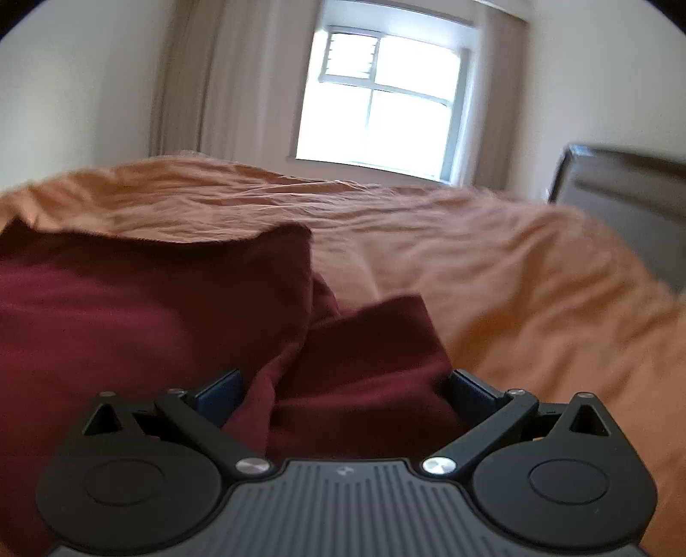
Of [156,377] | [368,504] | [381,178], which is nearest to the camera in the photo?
[368,504]

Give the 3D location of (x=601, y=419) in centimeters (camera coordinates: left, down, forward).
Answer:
(-7.1, 3.4, 6.2)

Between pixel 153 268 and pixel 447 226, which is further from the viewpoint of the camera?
pixel 447 226

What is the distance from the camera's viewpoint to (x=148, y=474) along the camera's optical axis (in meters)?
0.05

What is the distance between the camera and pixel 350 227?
1.468 feet

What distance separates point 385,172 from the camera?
2.58 m

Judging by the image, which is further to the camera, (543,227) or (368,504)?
(543,227)

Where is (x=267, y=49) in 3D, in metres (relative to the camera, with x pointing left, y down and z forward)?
(0.660, -2.113, 2.007)

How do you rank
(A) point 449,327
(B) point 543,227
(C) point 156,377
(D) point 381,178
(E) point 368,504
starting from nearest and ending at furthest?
1. (E) point 368,504
2. (C) point 156,377
3. (A) point 449,327
4. (B) point 543,227
5. (D) point 381,178

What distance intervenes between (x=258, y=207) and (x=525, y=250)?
40.3cm

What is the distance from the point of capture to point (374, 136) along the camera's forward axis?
9.764 ft

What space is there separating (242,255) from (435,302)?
0.16 meters

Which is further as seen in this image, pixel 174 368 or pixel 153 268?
pixel 153 268

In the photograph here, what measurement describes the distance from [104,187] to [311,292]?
24.38 inches

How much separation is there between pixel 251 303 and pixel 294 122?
2700mm

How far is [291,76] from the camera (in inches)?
86.77

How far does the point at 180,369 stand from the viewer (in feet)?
0.47

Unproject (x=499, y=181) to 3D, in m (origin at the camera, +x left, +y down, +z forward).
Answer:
(-1.342, -1.029, 2.408)

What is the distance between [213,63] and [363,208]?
2.67 meters

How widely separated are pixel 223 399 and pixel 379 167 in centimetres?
280.5

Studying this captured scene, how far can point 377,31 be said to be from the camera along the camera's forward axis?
8.132 ft

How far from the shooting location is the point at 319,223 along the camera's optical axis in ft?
1.47

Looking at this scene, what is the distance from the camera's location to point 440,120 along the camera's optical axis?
9.367 ft
